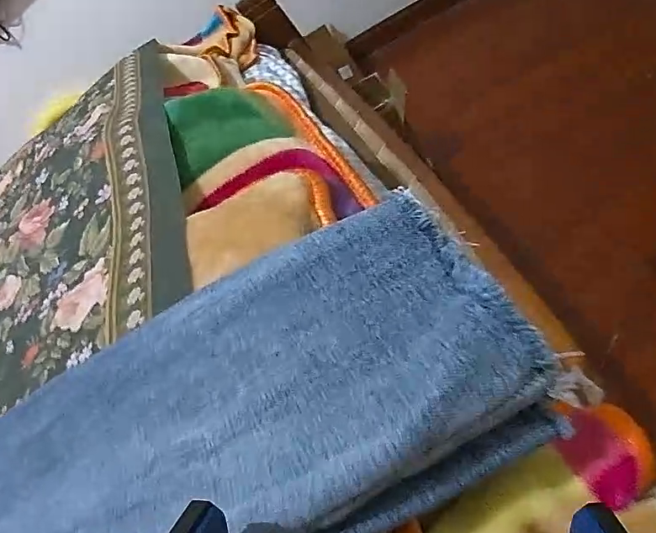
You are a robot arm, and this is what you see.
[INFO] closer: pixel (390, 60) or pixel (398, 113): pixel (398, 113)
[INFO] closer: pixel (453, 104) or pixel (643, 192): pixel (643, 192)
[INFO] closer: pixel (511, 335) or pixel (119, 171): pixel (511, 335)
